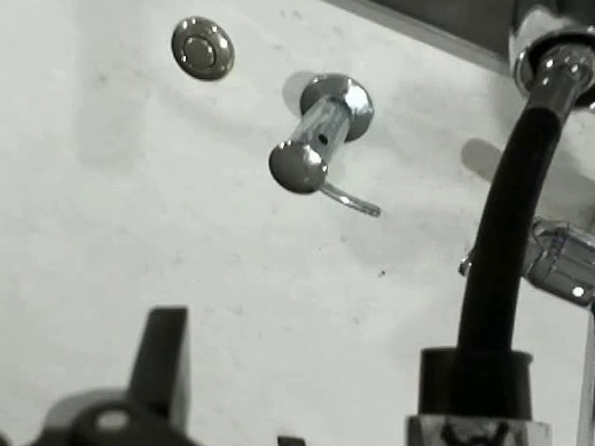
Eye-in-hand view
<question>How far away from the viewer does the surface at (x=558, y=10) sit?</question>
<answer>0.279 m, roughly.</answer>
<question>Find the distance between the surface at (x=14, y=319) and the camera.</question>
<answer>Depth: 0.851 m.</answer>
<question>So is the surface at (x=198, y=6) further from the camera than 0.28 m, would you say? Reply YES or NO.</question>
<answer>YES</answer>
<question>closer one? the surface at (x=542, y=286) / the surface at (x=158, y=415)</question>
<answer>the surface at (x=158, y=415)</answer>
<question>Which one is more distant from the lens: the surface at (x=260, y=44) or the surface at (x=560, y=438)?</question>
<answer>My answer is the surface at (x=560, y=438).</answer>
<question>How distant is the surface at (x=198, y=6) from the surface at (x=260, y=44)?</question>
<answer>It comes to 0.049 m.</answer>
